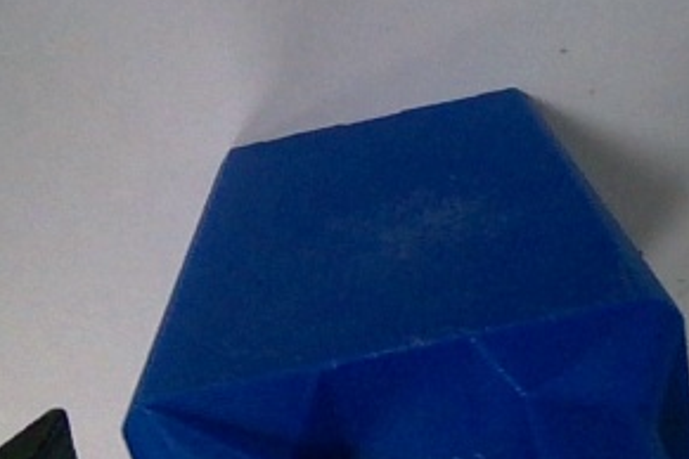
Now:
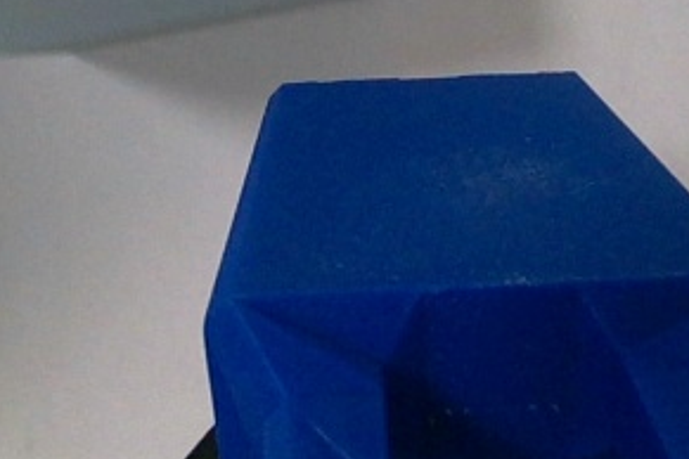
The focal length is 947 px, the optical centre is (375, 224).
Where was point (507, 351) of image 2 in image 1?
moved
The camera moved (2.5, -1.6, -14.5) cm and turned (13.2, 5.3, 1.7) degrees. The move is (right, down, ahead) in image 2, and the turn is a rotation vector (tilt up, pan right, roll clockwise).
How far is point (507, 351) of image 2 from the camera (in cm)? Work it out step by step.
Same point in image 1: it moved, so can't triangulate
Depth by eye ≈ 7.3 cm
